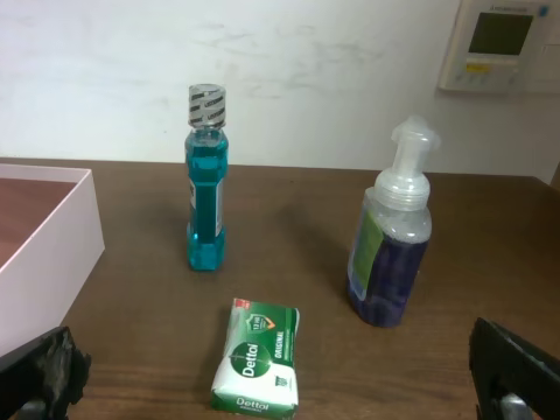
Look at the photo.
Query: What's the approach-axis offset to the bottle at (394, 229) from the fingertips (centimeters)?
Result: Looks like 19.0 centimeters.
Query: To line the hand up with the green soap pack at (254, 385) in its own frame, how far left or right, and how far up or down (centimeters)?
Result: Move 0.3 centimeters left and 13.3 centimeters down.
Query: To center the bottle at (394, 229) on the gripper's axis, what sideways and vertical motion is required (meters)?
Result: Shift 0.105 meters right and 0.066 meters down.
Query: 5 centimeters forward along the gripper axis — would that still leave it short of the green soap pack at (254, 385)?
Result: yes
